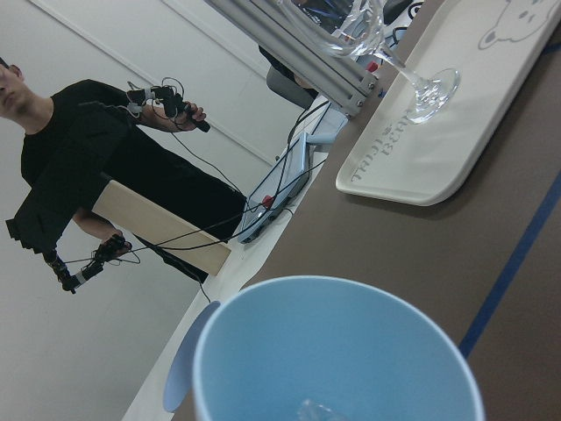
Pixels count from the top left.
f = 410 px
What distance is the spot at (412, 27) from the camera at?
The camera is 632 mm from the spot at (412, 27).
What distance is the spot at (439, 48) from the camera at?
The camera is 506 mm from the spot at (439, 48).
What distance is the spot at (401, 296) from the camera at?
The camera is 329 mm from the spot at (401, 296).
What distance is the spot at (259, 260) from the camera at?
The camera is 954 mm from the spot at (259, 260).
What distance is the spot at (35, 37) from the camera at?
The camera is 2096 mm from the spot at (35, 37).
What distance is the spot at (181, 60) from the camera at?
The camera is 2325 mm from the spot at (181, 60).
